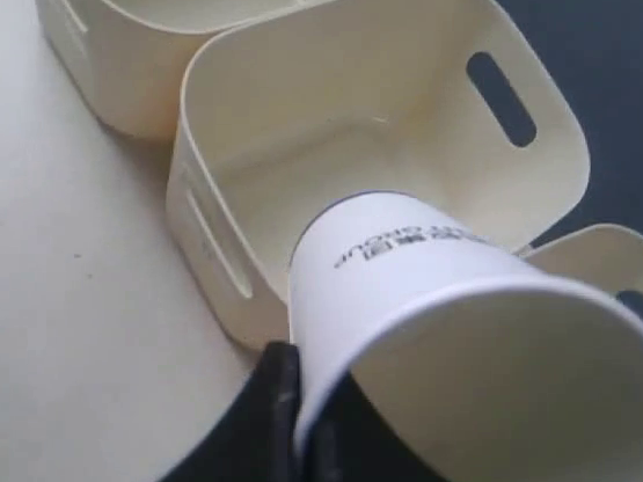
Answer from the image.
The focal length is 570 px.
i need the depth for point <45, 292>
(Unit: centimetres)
36.2 cm from the camera.
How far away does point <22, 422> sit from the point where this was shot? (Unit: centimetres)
Point <22, 422> sits about 33.6 cm away.
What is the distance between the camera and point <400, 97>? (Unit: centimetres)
Point <400, 97> sits about 46.7 cm away.
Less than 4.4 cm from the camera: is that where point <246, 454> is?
No
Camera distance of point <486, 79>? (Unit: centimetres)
I'd say 44.5 cm.
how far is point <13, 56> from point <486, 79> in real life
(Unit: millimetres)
It's about 348 mm.
